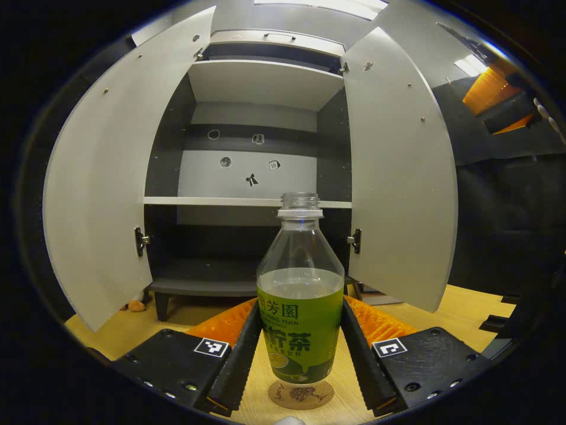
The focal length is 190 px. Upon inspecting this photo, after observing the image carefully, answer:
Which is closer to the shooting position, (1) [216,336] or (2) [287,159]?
(1) [216,336]

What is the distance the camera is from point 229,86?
46.6 centimetres

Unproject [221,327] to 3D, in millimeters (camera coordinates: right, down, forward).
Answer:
(-42, 84, 97)

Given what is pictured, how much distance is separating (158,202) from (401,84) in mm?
515

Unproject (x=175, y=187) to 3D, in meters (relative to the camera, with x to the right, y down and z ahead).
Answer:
(-0.339, -0.088, 0.519)

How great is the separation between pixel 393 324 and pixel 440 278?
0.175m

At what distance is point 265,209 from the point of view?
610 millimetres

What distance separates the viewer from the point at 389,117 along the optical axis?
10.70 inches

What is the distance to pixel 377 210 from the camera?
32.4 cm

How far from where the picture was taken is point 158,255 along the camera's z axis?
36.3 cm

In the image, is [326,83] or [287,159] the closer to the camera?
[326,83]

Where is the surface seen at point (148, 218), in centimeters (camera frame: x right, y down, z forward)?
(-28.1, 1.4, 32.1)

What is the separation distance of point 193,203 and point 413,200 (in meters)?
0.365

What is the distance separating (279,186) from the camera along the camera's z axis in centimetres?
64.7

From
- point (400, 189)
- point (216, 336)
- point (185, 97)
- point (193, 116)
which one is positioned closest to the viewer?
point (216, 336)

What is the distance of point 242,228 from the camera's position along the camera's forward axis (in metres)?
0.592

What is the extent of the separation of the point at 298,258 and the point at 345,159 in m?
0.420

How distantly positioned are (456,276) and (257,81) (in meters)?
1.557

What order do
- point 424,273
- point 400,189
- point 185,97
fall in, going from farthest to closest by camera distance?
1. point 185,97
2. point 400,189
3. point 424,273

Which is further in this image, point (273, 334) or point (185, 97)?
point (185, 97)

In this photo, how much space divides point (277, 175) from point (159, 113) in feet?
1.470

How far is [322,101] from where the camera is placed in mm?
562

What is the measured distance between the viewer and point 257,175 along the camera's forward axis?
624 mm
